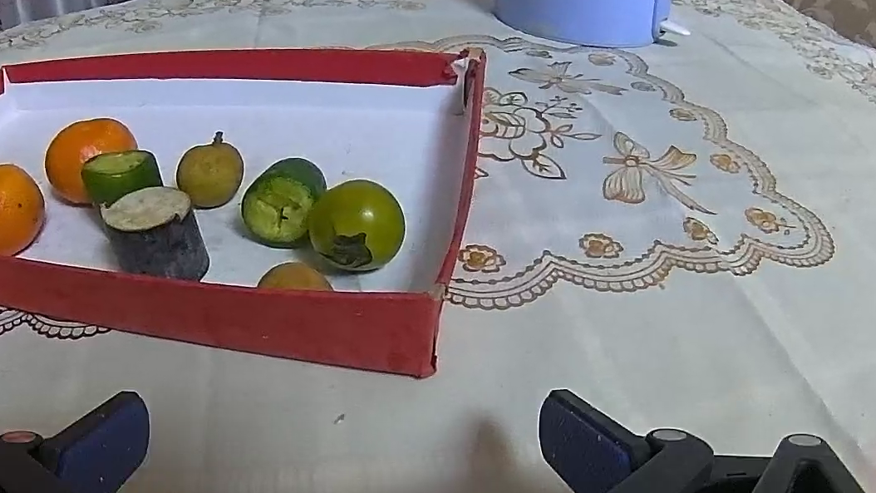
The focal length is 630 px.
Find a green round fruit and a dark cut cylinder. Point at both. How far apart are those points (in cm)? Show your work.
Green round fruit: pixel (357, 223), depth ≈ 21.5 cm
Dark cut cylinder: pixel (154, 234), depth ≈ 21.2 cm
Gap in the image plane ≈ 7.1 cm
Depth gap = 21.5 - 21.2 = 0.3 cm
Total distance = √(gap in the image plane² + depth gap²) = √(7.1² + 0.3²) = 7.1 cm
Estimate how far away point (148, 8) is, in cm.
57.7
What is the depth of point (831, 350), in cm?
18.4
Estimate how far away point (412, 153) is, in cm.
30.1
